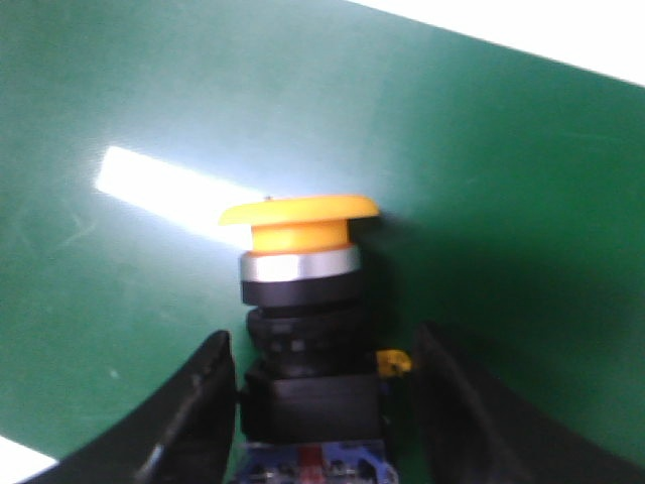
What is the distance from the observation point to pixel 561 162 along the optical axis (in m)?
0.134

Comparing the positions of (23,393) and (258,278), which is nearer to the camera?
(258,278)

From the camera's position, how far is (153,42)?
0.145 metres

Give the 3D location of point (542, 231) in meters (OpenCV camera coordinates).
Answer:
(0.060, 0.000, 0.134)

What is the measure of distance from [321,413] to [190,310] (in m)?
0.056

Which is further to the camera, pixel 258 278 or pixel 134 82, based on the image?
pixel 134 82

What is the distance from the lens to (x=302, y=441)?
0.100 metres

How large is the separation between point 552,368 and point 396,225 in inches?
2.18

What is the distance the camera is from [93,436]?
0.464 feet

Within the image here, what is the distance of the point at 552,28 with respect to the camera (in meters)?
0.138

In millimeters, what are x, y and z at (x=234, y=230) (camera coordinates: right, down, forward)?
(-24, 0, 141)

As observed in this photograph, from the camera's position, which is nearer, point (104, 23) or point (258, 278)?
point (258, 278)

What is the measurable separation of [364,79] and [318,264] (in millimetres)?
62

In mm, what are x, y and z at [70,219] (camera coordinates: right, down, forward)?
(-72, -3, 145)

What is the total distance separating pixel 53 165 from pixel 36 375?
0.061 m

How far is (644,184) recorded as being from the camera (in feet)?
0.432

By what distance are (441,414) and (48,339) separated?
11.8cm

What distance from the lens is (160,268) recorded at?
0.467 ft

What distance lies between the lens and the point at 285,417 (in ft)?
0.330

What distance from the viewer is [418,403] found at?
0.080 m

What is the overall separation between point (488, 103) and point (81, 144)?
0.382 ft
